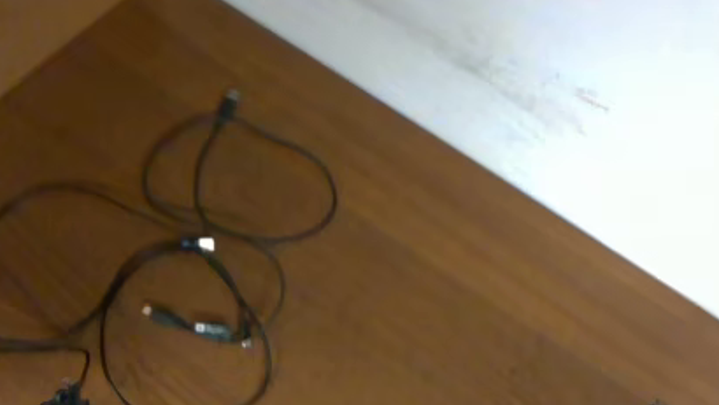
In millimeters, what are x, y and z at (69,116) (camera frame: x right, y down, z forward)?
(-312, -92, 626)

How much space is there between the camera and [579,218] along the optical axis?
2.238ft

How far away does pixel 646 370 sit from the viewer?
0.622m

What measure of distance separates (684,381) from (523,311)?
0.206m

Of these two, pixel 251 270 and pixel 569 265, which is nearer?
pixel 251 270

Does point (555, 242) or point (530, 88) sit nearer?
point (530, 88)

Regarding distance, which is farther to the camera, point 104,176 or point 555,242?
point 555,242

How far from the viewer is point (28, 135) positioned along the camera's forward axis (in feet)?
1.994

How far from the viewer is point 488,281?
2.083 ft

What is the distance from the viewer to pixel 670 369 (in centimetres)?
62.9

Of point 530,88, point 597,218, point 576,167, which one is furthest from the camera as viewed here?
point 597,218

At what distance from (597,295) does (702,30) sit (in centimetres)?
32.2

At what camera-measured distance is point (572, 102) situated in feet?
1.857

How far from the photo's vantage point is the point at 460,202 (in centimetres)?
67.4

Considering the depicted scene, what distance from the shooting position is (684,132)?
0.521 m

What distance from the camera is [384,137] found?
69.5cm

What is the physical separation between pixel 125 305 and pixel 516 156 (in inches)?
17.76

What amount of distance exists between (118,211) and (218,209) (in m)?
0.099

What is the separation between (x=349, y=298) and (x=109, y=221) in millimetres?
256

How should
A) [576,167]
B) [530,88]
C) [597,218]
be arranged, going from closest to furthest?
[530,88] → [576,167] → [597,218]

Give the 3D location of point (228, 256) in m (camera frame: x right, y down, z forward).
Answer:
(-0.134, 0.056, 0.590)

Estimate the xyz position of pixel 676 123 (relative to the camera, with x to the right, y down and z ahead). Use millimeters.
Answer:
(293, -73, 518)

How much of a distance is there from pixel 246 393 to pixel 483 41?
41.3 centimetres
